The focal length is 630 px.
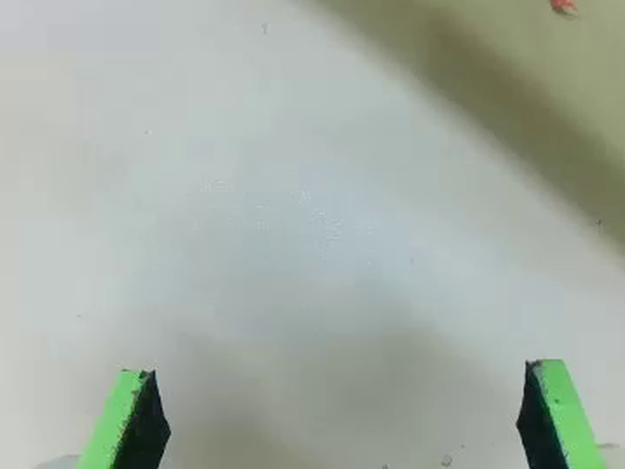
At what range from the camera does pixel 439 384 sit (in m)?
0.248

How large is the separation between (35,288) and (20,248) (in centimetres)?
1.7

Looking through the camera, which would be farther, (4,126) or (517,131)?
(517,131)

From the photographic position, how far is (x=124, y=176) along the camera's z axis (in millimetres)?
240

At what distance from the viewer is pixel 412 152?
252mm

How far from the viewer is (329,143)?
248mm

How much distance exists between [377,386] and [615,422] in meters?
0.114

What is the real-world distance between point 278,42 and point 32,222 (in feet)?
0.404

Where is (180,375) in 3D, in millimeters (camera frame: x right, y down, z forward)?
(-51, 55, 239)

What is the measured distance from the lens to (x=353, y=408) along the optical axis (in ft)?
0.804

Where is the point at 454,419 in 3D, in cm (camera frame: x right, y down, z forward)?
(5.8, 7.6, 24.9)

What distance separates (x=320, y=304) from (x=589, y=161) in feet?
0.437

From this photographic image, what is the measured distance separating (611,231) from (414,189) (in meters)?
0.093

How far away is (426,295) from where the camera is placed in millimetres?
250

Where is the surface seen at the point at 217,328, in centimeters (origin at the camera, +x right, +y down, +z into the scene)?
(-3.7, 3.7, 24.1)

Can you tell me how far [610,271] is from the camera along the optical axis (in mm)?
258

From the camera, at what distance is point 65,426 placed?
0.234 meters

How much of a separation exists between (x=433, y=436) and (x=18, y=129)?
0.690 feet

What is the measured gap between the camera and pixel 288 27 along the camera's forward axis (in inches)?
9.81

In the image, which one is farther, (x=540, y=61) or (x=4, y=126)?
(x=540, y=61)
